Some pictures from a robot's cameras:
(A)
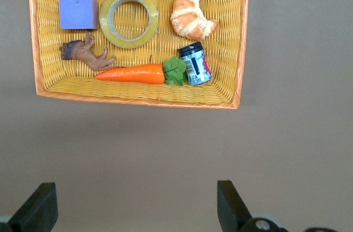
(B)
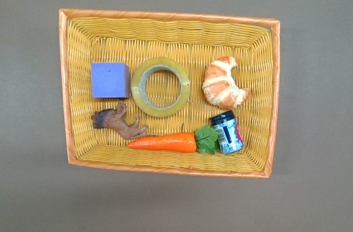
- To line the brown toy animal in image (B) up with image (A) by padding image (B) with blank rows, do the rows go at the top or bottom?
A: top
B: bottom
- B
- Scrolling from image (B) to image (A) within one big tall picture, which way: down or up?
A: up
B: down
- B
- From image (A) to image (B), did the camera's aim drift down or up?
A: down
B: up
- B
